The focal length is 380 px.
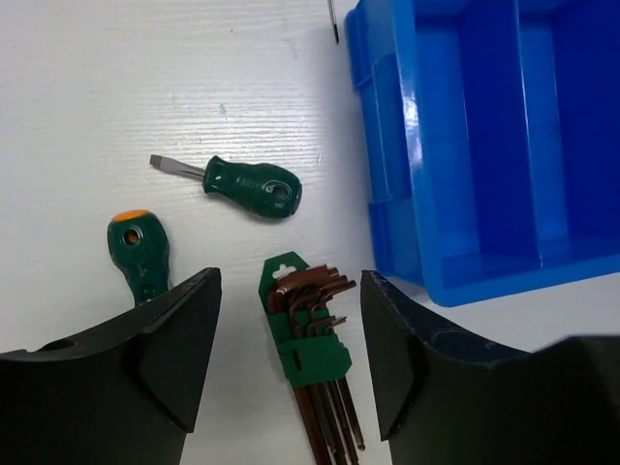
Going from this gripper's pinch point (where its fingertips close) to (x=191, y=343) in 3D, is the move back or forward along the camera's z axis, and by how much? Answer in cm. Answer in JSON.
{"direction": "back", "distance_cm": 3.6}

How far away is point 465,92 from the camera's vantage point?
28.2 centimetres

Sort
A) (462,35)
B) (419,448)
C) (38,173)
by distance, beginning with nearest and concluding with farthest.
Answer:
(419,448), (38,173), (462,35)

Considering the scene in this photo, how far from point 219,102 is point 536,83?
24.4 centimetres

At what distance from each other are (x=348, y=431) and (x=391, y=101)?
0.740 ft

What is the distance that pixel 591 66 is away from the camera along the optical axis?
269 millimetres

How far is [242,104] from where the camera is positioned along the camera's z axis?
0.255m

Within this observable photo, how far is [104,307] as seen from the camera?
0.244 m

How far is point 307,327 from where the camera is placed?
0.255 meters

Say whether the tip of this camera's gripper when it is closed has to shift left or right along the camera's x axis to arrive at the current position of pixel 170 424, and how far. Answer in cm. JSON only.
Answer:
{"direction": "left", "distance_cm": 2.8}

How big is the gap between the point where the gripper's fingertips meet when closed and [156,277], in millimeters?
114

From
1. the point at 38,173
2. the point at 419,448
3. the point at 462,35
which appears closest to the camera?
the point at 419,448

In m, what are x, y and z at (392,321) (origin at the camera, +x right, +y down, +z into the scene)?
(0.022, 0.021, 0.094)

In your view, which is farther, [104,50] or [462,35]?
[462,35]

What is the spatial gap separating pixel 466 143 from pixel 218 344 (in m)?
0.233

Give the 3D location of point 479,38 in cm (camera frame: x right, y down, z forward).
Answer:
(12.1, -13.6, 25.9)

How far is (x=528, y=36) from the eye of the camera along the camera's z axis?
29.2 centimetres

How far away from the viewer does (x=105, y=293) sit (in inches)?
9.59

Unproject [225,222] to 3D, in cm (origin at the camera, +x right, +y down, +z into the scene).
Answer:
(-5.2, -0.9, 25.6)

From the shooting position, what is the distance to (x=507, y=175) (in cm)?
25.3

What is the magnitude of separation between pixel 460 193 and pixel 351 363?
0.150m

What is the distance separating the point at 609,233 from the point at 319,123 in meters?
0.225

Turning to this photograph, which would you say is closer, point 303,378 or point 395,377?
point 395,377

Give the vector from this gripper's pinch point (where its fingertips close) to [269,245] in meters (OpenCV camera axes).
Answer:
(-0.017, -0.010, 0.114)

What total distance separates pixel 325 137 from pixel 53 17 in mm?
184

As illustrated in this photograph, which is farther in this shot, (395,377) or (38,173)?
(38,173)

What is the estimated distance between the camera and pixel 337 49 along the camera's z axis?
266 millimetres
